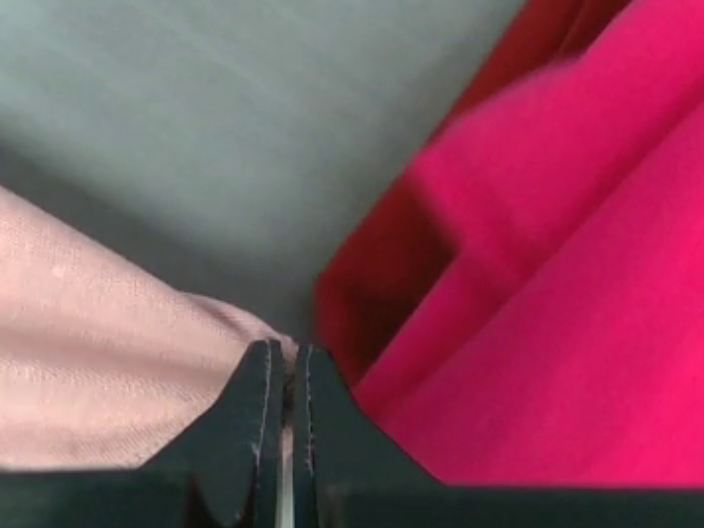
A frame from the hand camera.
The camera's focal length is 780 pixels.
depth from camera for the spot at pixel [16, 84]
(in centimetres) Round it.

17 cm

What depth does the camera see the spot at pixel [376, 60] at in centimetres? Round it.

18 cm

Estimate the camera's range to the spot at pixel [16, 80]. (in centimetres) Round it.

17 cm

Which is the more distant of the spot at pixel [610, 107] and the spot at pixel [60, 12]?

the spot at pixel [60, 12]

Depth reading at the spot at pixel [127, 281] in centimetres? Round it.

15 cm

How far is it from the spot at pixel [610, 107] over to the spot at pixel [127, 281] in centimetres? Round it.

9 cm

how far the spot at pixel [16, 80] from the spot at pixel [376, 60]
(in centimetres) Round it.

8 cm

What's the depth to the spot at pixel [487, 72] in centimetres? Round it.

18 cm

